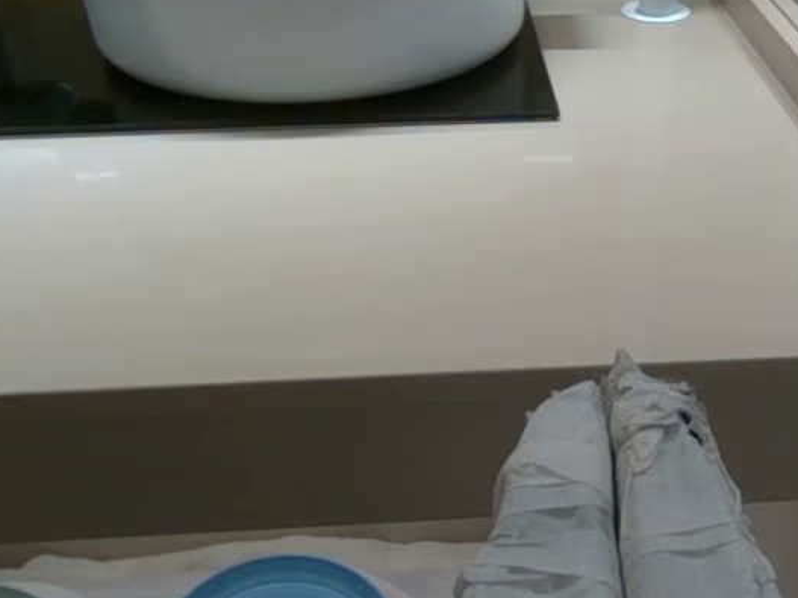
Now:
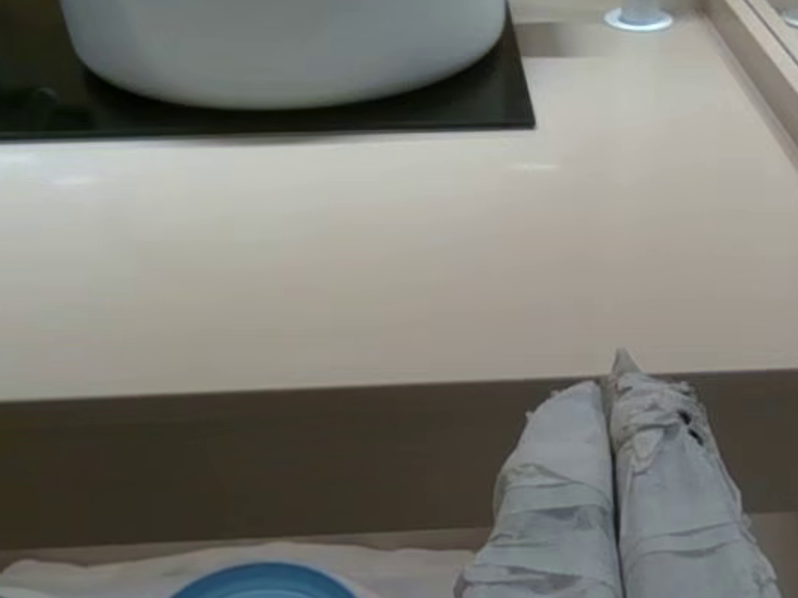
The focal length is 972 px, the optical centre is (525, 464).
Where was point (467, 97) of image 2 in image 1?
[487, 89]
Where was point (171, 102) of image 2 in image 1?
[195, 96]
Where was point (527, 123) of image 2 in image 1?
[550, 114]
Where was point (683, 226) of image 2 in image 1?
[710, 216]
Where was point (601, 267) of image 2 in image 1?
[631, 257]
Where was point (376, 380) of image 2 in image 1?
[413, 370]
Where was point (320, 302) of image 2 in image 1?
[353, 293]
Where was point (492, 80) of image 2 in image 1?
[513, 73]
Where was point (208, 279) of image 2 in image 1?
[240, 271]
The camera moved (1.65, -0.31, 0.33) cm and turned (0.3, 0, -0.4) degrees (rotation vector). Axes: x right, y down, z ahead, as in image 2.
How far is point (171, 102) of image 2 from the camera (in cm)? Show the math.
In image 1: (195, 96)
Lens distortion: small
Without the rotation = (195, 96) rotated by (-0.3, 0, 0.4) degrees = (198, 100)
Parallax in x = 198 - 171 = 27 px
Pixels from centre = 198 - 525 = -327 px
Depth = (focal length · move right - pixels from centre · move ahead) / parallax = (972 · 1.65 - (-327) · 0.33) / 27 = (1603.8 - (-107.91)) / 27 = 1711.71 / 27 = 63.4 cm
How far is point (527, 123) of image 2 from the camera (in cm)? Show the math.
In image 1: (550, 114)
Lens distortion: small
Without the rotation = (550, 114) rotated by (-0.3, 0, 0.4) degrees = (552, 120)
Parallax in x = 552 - 527 = 25 px
Pixels from centre = 552 - 525 = 27 px
Depth = (focal length · move right - pixels from centre · move ahead) / parallax = (972 · 1.65 - 27 · 0.33) / 25 = (1603.8 - 8.91) / 25 = 1594.89 / 25 = 63.8 cm
